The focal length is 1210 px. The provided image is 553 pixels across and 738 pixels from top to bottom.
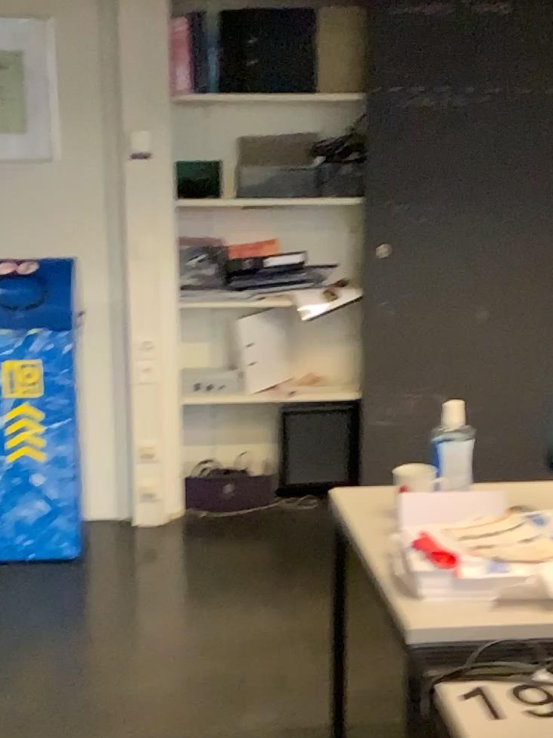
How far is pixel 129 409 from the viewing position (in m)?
4.68

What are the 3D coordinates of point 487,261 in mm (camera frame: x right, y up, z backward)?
(843, 428, -4854)

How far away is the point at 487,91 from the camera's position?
15.5ft

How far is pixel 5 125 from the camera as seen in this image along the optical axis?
452 cm

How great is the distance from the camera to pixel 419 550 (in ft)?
6.92

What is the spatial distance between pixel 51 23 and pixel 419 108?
4.66 feet

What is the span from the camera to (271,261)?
15.9 feet

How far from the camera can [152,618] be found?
12.6 ft

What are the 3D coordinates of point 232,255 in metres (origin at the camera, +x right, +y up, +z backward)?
(-0.18, 0.45, -4.85)

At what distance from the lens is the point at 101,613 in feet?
12.7

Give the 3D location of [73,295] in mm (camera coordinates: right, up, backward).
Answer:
(-757, 272, -4521)

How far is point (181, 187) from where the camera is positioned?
4.89 m

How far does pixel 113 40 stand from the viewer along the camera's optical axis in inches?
175
